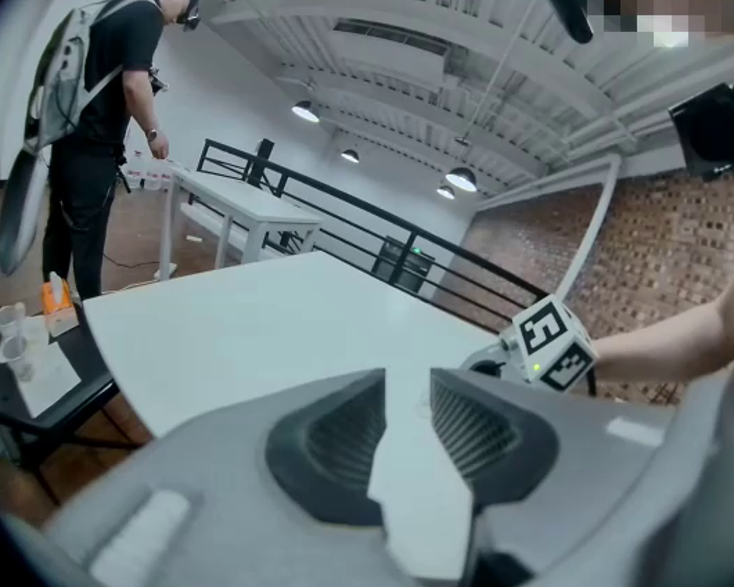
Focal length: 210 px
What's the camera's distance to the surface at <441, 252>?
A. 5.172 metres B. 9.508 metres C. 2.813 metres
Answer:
A.
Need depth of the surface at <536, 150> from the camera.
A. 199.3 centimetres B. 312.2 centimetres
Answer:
A.
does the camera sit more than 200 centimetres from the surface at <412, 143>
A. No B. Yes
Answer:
B.
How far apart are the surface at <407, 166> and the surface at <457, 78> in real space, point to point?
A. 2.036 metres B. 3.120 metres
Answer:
B.
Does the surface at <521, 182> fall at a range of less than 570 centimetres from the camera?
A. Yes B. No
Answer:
A.
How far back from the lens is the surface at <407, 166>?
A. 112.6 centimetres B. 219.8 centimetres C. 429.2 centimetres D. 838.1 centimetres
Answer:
C.
